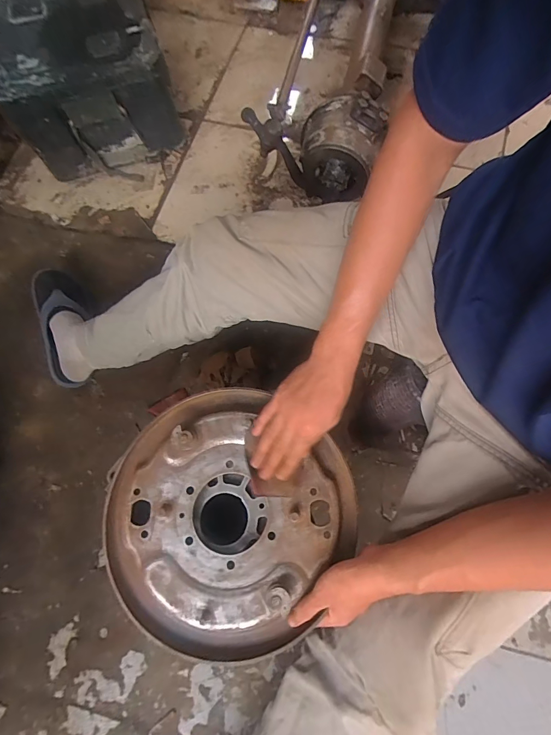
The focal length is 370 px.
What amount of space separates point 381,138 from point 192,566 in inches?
31.82

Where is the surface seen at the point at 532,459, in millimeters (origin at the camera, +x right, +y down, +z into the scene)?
(241, 86, 337)

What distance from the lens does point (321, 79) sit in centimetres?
104.1

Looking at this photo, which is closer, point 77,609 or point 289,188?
point 77,609

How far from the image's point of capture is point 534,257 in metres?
0.263

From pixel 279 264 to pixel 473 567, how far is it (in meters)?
0.378

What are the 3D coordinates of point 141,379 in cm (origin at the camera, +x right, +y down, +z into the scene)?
(-28.2, 2.3, 79.1)

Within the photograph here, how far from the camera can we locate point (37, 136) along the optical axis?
81.8 cm

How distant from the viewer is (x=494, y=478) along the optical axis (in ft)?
1.148

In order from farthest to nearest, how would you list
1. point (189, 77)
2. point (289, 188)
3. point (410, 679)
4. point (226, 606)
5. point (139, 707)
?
point (189, 77), point (289, 188), point (139, 707), point (226, 606), point (410, 679)

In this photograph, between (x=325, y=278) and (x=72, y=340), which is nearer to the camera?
(x=325, y=278)

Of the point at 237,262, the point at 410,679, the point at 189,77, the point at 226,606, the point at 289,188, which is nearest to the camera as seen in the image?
the point at 410,679

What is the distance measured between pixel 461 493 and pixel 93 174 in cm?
106.9

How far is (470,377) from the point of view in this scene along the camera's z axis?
0.333m

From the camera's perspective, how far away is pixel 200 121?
3.304 feet

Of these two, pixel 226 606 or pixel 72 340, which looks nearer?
pixel 226 606

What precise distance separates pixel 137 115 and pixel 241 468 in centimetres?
86.2

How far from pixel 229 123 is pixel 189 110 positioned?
13.2 cm

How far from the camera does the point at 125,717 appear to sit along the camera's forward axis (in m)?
0.634

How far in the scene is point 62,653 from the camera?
659 mm

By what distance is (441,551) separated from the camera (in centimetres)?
33.5

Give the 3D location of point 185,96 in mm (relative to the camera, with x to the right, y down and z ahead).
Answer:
(-251, -765, 1014)

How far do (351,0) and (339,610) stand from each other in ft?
4.722
